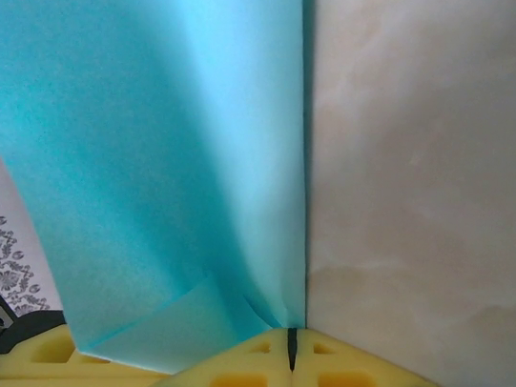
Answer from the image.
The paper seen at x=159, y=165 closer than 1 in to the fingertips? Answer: no
